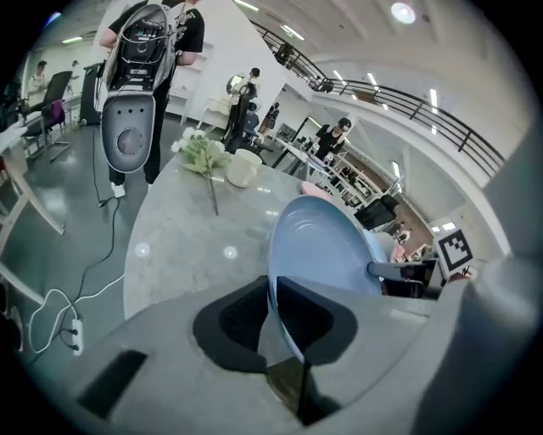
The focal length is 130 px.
Input: Which of point 240,118 and point 184,174 is at the greater distance from the camera?
Output: point 240,118
Input: Where along the depth axis is point 215,101, counting from the camera?
Output: 217.0 cm
Input: Tell me the distance from the viewpoint to point 220,200.
Output: 30.2 cm
Input: Which sits further from the lens, point 240,214 or point 364,264?
Output: point 240,214
Input: Could you estimate how far point 234,133 is from the camera?
Output: 122.0 cm
